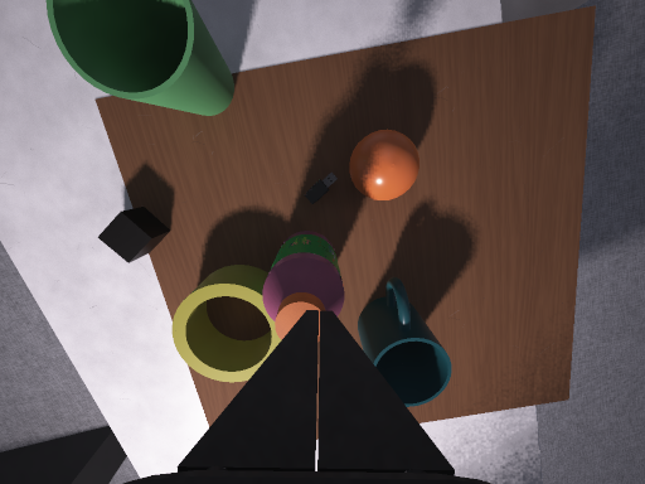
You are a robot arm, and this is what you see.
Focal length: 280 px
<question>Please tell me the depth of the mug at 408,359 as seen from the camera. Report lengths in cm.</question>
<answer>I'd estimate 28.4 cm.</answer>
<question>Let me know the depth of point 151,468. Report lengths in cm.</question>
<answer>Estimated at 34.6 cm.</answer>
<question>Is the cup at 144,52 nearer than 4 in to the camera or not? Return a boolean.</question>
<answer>False</answer>
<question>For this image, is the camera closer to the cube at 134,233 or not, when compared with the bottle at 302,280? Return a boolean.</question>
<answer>False</answer>
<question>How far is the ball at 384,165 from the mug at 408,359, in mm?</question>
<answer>About 199 mm apart.</answer>
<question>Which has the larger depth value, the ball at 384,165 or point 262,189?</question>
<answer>The farther one is point 262,189.</answer>
